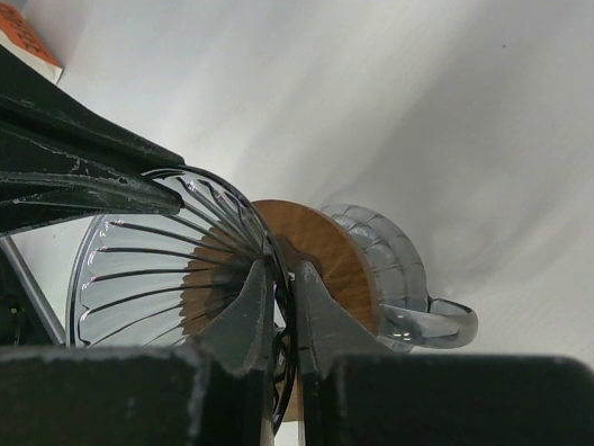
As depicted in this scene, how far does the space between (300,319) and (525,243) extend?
200 mm

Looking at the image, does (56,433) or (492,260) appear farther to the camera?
(492,260)

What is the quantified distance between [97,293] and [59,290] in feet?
0.917

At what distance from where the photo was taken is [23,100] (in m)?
0.114

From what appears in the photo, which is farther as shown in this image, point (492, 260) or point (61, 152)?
point (492, 260)

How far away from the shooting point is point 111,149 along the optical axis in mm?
136

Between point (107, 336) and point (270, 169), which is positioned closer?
point (107, 336)

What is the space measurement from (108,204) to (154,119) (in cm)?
25.4

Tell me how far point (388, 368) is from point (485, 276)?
9.69 inches

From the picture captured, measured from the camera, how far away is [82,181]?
129 millimetres

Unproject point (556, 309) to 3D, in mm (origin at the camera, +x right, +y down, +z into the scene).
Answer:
(141, 47, 240)

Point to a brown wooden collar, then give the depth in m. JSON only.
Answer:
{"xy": [320, 247], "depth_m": 0.192}

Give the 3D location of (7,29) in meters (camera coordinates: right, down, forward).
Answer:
(-0.287, -0.191, 0.427)

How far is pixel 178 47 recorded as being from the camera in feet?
1.235

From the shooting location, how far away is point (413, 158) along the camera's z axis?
281 millimetres

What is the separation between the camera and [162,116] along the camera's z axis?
379 millimetres

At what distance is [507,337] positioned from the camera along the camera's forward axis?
25.0cm

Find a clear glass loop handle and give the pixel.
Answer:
(443,326)

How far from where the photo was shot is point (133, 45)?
0.402 meters
